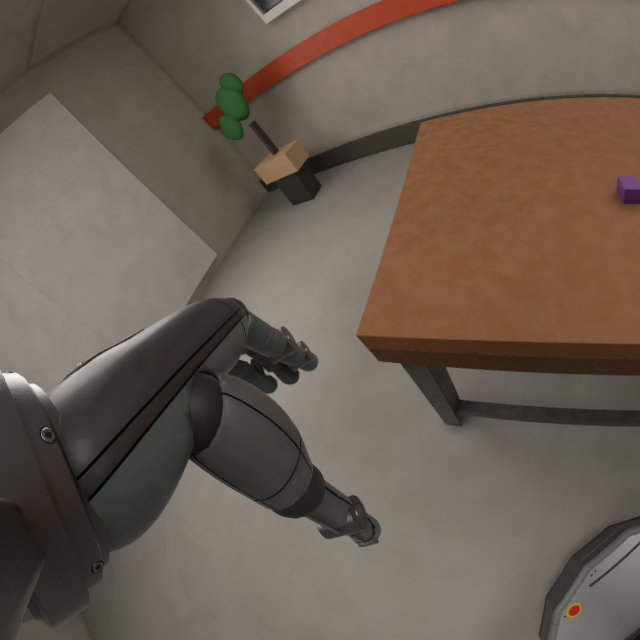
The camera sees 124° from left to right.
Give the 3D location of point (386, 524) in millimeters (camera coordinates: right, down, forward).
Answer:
(265, 815, 968)

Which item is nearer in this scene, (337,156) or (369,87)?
(369,87)

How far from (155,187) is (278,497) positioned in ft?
11.29

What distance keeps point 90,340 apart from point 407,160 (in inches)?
133.51

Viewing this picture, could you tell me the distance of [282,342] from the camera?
18.1cm

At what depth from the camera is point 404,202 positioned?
0.73m

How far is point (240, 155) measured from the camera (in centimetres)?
348.8

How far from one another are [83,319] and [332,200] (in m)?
2.62

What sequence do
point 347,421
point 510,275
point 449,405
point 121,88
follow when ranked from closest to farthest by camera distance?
point 510,275 → point 449,405 → point 347,421 → point 121,88

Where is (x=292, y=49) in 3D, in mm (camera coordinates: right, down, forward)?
(-259, -2547, 1964)

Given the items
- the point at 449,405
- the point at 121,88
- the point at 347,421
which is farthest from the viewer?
the point at 121,88

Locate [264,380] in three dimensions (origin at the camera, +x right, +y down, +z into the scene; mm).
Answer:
(-45, 49, 233)

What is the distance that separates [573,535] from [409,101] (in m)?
3.25

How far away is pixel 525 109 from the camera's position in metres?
0.68

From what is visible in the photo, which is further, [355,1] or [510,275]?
[355,1]

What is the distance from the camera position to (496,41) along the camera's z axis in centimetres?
131.9

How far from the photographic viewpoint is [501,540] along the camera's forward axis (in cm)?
69.9

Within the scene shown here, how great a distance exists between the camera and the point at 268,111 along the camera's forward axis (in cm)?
276.8

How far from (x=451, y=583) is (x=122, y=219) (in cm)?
354.3

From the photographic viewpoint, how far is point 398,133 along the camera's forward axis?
250.0 centimetres

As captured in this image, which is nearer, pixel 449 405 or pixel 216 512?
pixel 449 405

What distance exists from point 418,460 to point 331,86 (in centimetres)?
315.0

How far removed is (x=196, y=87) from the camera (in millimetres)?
2607
